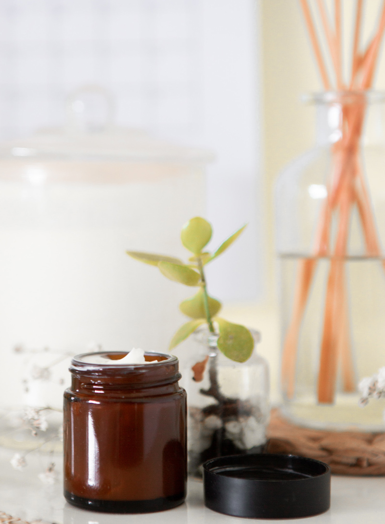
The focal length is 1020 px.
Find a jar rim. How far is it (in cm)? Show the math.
Position in the image: (116, 366)
Endpoints: (70, 364), (177, 359)
Size in pixels = sqrt((177 - 70)**2 + (364 - 359)**2) = 107 px
Real size ~ 4.2 cm
Depth = focal length * real size / size in pixels = 1020 * 4.2 / 107 = 40.0 cm
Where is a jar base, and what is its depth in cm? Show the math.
Position in the image: (125, 504)
Endpoints: (67, 501), (181, 504)
Size in pixels = sqrt((181 - 67)**2 + (504 - 501)**2) = 114 px
Real size ~ 4.5 cm
Depth = focal length * real size / size in pixels = 1020 * 4.5 / 114 = 40.3 cm
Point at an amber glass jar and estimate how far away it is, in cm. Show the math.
Position in the image: (125, 435)
Endpoints: (123, 353), (126, 512)
Size in pixels = sqrt((126 - 123)**2 + (512 - 353)**2) = 159 px
Real size ~ 6.2 cm
Depth = focal length * real size / size in pixels = 1020 * 6.2 / 159 = 39.8 cm
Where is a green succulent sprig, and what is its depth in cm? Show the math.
Position in the image: (201, 300)
Endpoints: (182, 228), (236, 361)
Size in pixels = sqrt((236 - 182)**2 + (361 - 228)**2) = 144 px
Real size ~ 6.0 cm
Depth = focal length * real size / size in pixels = 1020 * 6.0 / 144 = 42.5 cm
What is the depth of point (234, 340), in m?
0.419
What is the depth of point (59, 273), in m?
0.494
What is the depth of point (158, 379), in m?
0.401
